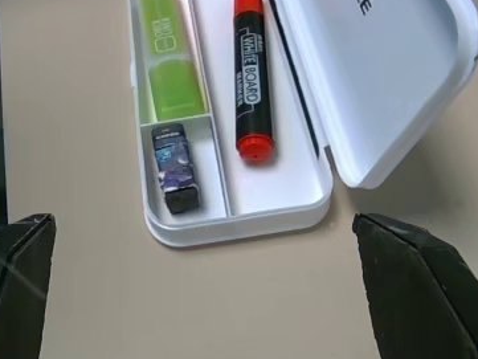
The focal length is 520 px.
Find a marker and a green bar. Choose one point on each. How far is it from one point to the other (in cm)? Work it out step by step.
Marker: at (256, 142), depth ≈ 23.1 cm
Green bar: at (174, 77), depth ≈ 25.7 cm
Difference in the image plane ≈ 5.0 cm
Depth difference = 25.7 − 23.1 = 2.6 cm
Total distance = √(difference in the image plane² + depth difference²) = √(5.0² + 2.6²) = 5.6 cm
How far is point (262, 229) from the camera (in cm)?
22.5
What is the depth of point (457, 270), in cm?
8.8
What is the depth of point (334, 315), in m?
0.205
